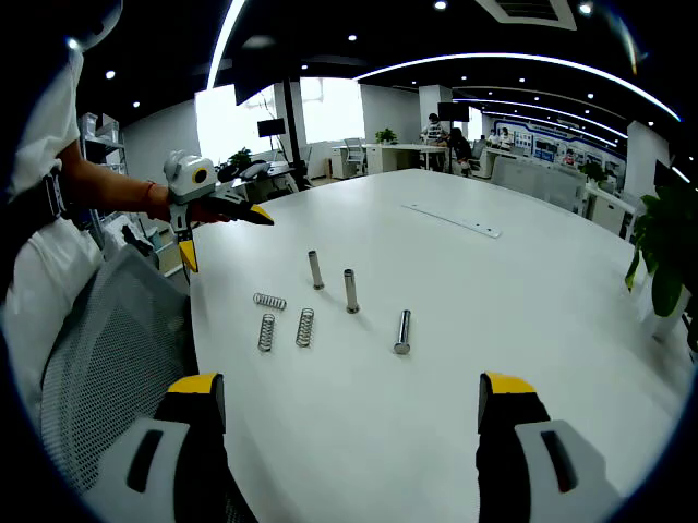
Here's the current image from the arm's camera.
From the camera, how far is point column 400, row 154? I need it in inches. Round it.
147

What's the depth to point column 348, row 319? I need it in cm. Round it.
28

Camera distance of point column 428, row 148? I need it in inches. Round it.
127

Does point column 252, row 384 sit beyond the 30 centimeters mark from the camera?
no

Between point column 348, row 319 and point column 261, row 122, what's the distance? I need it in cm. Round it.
454

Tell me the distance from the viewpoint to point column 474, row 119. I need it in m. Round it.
5.10

